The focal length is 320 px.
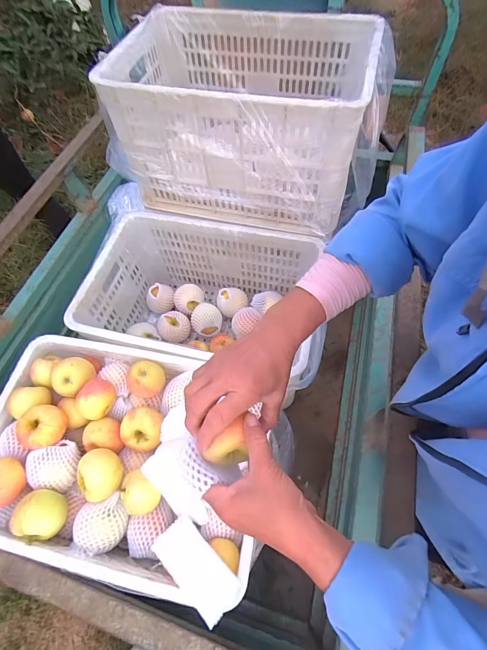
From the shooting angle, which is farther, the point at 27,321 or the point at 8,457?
the point at 27,321

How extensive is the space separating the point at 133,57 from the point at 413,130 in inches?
27.07

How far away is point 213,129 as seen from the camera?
0.62 m

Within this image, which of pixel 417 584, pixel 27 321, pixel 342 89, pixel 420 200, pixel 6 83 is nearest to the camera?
pixel 417 584

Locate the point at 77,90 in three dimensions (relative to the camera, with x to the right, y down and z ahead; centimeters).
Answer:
(-102.1, -144.0, 194.7)

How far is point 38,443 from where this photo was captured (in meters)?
0.54

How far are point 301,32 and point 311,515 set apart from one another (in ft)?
3.31

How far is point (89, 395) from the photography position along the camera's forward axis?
57.1 cm

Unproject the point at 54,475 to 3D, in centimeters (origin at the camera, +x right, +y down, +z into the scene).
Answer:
(-32.6, 26.0, 54.7)

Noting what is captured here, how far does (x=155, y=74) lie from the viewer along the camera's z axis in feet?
2.42

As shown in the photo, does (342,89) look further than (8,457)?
Yes

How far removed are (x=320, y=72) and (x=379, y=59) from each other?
0.755 ft

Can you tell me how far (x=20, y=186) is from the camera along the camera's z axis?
4.611ft

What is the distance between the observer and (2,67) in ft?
5.22

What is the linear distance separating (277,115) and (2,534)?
84.8 centimetres

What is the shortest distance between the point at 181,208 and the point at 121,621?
83.2 cm

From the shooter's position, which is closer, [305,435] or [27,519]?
[27,519]

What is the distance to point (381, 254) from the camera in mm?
359

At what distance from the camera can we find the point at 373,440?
1.836 feet

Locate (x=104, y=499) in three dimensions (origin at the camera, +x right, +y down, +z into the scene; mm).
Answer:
(-233, 291, 530)

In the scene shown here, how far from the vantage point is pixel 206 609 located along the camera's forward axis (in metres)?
0.44

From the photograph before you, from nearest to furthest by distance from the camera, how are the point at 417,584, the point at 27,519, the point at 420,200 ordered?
the point at 417,584, the point at 420,200, the point at 27,519

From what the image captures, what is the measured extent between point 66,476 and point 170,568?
0.784 ft
